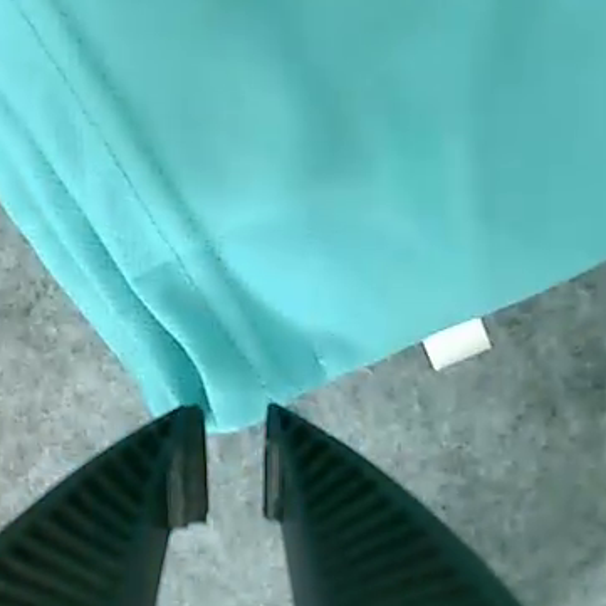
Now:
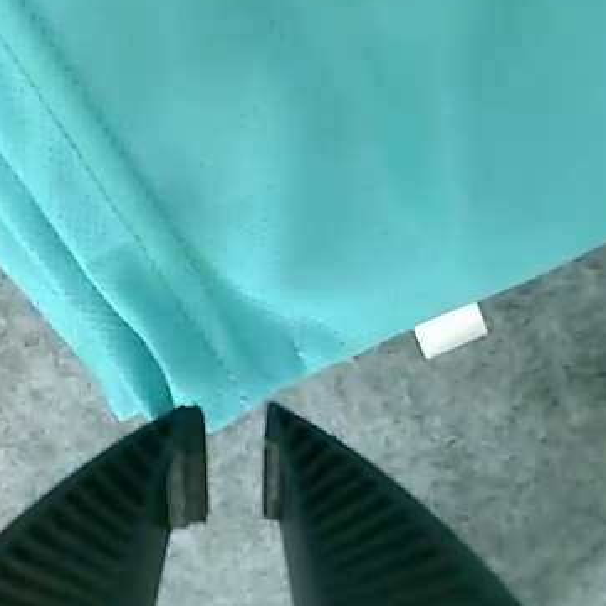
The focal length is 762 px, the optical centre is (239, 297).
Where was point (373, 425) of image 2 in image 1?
[386, 431]
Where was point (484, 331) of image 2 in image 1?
[487, 345]
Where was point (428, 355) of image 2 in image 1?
[437, 366]
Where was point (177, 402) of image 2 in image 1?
[210, 404]
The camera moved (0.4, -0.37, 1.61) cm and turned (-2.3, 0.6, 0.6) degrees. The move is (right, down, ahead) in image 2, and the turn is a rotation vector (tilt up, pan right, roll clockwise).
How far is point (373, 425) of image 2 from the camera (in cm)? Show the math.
Match in image 1: (386, 431)
Lens distortion: small
Without the rotation = (386, 431) rotated by (2.3, -0.6, -0.6) degrees = (378, 398)
Shift in y = 398 - 425 = -27 px
Pixels from centre = 398 - 297 = 101 px
Depth = (focal length * move down - pixels from centre * move ahead) / shift = (762 * (-0.37) - 101 * 1.61) / (-27) = (-281.94 - 162.61) / (-27) = -444.55 / (-27) = 16.5 cm
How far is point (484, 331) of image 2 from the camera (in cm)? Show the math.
Match in image 1: (487, 345)
Lens distortion: small
Without the rotation = (487, 345) rotated by (2.3, -0.6, -0.6) degrees = (478, 312)
Shift in y = 312 - 331 = -19 px
Pixels from centre = 312 - 297 = 15 px
Depth = (focal length * move down - pixels from centre * move ahead) / shift = (762 * (-0.37) - 15 * 1.61) / (-19) = (-281.94 - 24.15) / (-19) = -306.09 / (-19) = 16.1 cm
